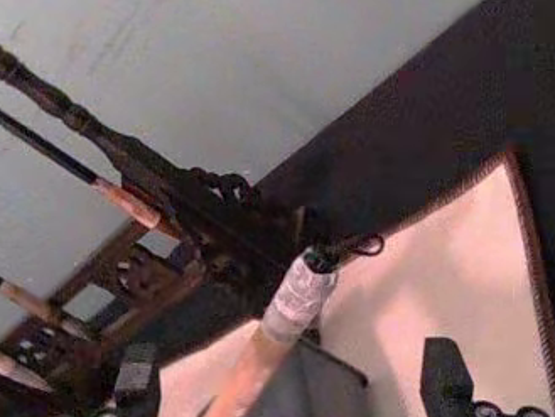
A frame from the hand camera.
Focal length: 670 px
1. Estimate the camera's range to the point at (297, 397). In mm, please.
257 mm
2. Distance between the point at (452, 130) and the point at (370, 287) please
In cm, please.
9.8 cm
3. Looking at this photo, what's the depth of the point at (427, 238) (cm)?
32.1 cm
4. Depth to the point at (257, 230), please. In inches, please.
14.4 in
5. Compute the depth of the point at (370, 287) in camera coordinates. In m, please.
0.338 m
